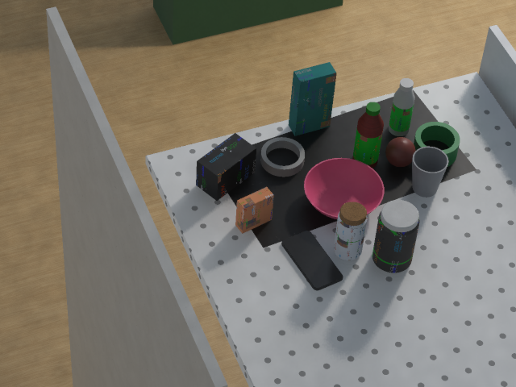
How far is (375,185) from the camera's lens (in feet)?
10.899

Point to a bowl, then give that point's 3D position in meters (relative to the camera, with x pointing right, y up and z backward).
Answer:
[343, 185], at (0.187, 0.017, -3.352)

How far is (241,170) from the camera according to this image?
10.878ft

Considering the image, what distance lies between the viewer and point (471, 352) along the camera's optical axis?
3.080 m

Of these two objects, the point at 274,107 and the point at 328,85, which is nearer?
the point at 328,85

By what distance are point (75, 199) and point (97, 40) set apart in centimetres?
183.9

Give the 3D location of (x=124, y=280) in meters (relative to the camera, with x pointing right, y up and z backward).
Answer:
(-0.255, -0.167, -2.917)

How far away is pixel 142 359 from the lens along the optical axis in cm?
294.7

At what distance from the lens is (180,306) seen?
8.263 ft

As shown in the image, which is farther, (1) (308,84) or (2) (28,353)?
(2) (28,353)

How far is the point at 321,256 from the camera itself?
321.3cm

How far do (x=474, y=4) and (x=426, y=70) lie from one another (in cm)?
38.1

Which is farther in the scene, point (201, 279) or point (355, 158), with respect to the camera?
point (355, 158)

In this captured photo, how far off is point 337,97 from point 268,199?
1.681 metres

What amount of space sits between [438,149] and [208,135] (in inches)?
59.30

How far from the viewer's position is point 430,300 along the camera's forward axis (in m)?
3.162

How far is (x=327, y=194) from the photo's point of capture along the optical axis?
3.333 metres

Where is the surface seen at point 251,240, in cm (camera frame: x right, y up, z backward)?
(-1.3, -10.0, -324.3)
